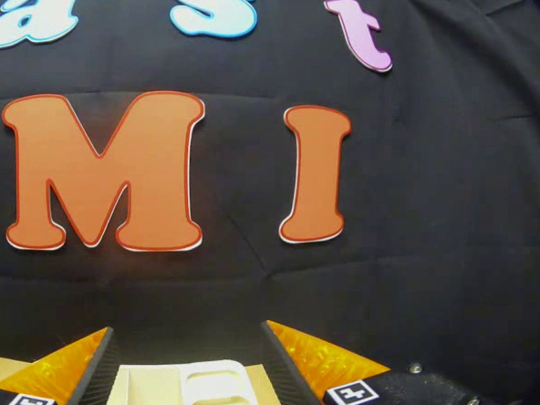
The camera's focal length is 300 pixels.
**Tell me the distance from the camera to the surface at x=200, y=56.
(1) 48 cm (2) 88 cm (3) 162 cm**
1

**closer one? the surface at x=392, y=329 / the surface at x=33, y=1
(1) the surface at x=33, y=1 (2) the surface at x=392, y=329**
1

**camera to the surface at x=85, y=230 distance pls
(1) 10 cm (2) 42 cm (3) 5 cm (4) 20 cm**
2

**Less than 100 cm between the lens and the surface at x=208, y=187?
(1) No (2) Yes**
2

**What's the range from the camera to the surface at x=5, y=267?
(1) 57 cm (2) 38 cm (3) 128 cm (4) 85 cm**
2

